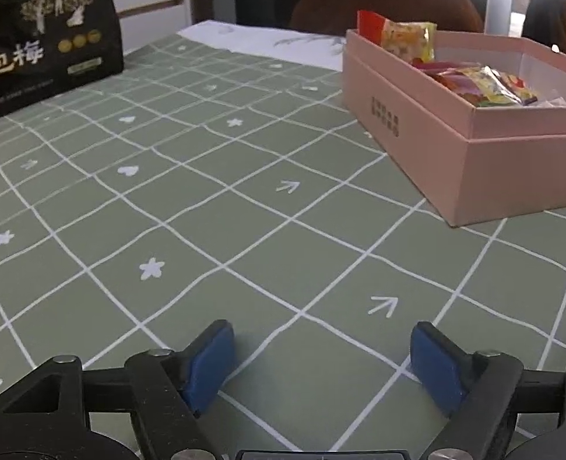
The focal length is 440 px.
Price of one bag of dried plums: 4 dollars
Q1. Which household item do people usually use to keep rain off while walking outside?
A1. An umbrella

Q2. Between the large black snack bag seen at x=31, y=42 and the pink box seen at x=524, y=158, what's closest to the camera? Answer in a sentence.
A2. It looks like the pink box is nearer.

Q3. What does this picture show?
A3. A robot gripper's view of a table with a checked cloth, an open container of wrapped snacks, and a dark package in the far corner.

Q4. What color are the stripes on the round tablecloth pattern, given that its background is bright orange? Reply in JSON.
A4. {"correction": "The tablecloth's background is grayish green, not bright orange", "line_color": "white"}

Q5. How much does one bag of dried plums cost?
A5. 4 dollars

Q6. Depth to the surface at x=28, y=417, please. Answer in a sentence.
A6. It's about 6.6 cm away.

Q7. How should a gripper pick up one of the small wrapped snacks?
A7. Pinch it gently by the wrapper.

